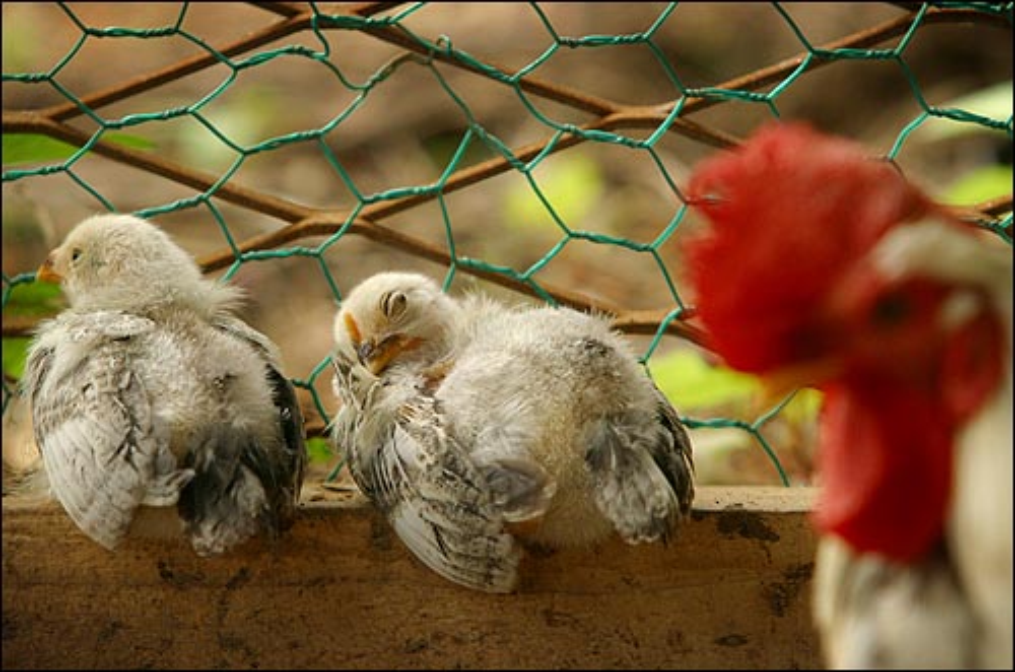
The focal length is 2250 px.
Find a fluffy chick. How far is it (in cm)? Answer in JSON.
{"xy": [500, 427], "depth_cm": 58.3}
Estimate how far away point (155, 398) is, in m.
0.594
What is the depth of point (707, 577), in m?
0.634
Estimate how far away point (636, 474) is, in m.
0.579
